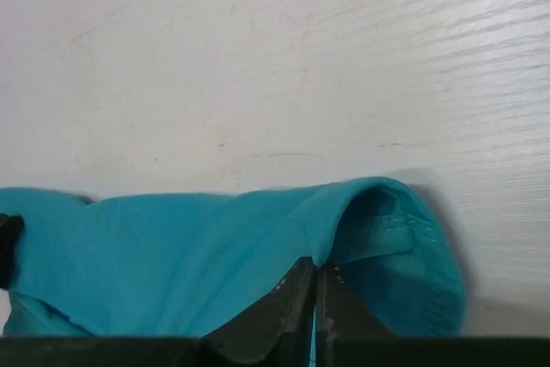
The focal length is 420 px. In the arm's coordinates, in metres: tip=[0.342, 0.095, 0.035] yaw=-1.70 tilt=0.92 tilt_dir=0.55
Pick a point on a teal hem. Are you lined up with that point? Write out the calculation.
Teal hem: at (397, 230)
Where the gripper would land if lowered straight down: (360, 255)
Error right in the picture ≈ 0.021 m
Error up in the picture ≈ 0.015 m
Picture right, in the arm's axes = (cos(yaw), sin(yaw)) = (cos(-1.70), sin(-1.70)) = (-0.129, -0.992)
Picture up, in the arm's axes = (-sin(yaw), cos(yaw)) = (0.992, -0.129)
Move = error right × picture right + error up × picture up = 0.021 × (-0.129, -0.992) + 0.015 × (0.992, -0.129) = (0.012, -0.023) m
Target = tip + move = (0.342, 0.095) + (0.012, -0.023) = (0.354, 0.072) m
Distance to move = √(0.012² + (-0.023)²) = 0.026 m
Lined up (within 0.02 m)? 0.026 ≥ 0.02, so no
